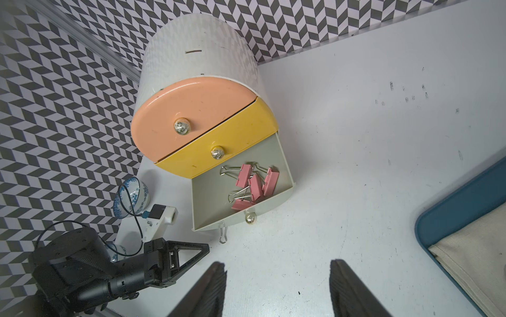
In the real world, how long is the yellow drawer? 0.224 m
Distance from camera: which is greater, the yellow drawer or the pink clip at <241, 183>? the pink clip
